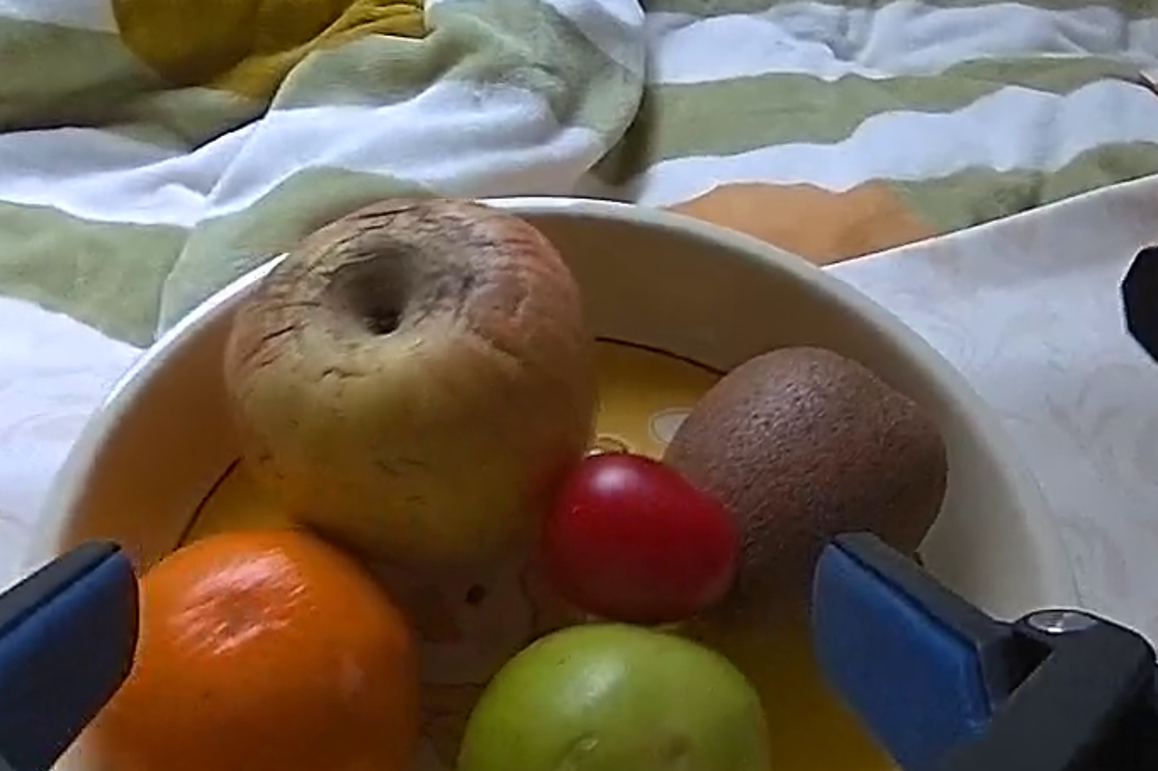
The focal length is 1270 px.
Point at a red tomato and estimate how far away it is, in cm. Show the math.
Location: (640, 544)
Edge pixels: (549, 519), (735, 565)
Size in pixels = sqrt((735 - 549)^2 + (565 - 519)^2) = 192 px
Real size ≈ 3.4 cm
Depth = focal length * real size / size in pixels = 1270 * 3.4 / 192 = 22.5 cm
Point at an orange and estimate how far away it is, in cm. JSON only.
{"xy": [264, 720], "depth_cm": 19.0}
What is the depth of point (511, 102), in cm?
53.2
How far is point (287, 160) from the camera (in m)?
0.539
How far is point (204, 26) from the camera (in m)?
0.621
